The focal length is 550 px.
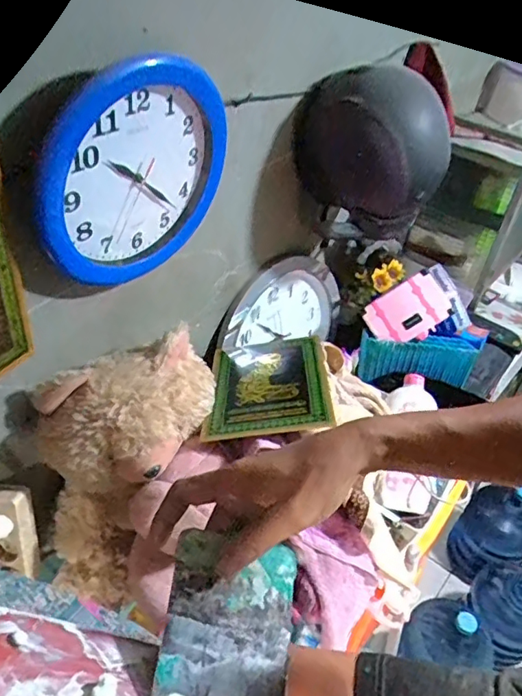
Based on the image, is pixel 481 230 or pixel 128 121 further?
pixel 481 230

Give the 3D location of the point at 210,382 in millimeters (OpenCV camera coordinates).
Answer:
(-79, 54, 851)

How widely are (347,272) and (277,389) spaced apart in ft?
1.50

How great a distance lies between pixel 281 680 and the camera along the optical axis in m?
0.33

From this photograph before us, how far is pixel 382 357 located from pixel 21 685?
974 mm

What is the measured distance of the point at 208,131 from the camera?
0.70m

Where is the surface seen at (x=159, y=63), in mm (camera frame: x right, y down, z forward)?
(-111, -313, 601)

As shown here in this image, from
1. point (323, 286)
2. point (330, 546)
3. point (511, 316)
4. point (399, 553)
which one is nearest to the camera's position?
point (330, 546)

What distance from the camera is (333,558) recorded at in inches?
33.06

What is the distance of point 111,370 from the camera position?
74.3 cm

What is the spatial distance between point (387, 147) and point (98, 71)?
1.969 feet

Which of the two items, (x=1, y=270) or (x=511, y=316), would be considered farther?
(x=511, y=316)

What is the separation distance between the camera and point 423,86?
77.9cm

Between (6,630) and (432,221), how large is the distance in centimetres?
130.7

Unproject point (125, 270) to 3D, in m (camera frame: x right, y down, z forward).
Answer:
(-0.187, -0.107, 0.754)

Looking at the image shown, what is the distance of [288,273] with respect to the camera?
114.1cm

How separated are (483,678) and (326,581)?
1.212ft

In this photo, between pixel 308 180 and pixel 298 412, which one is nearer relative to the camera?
pixel 298 412

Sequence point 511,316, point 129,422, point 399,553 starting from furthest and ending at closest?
point 511,316 → point 399,553 → point 129,422

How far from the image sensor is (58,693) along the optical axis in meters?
0.29

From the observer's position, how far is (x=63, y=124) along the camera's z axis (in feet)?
1.85

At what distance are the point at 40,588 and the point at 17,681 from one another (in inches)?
12.68

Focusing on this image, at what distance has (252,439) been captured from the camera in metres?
0.79
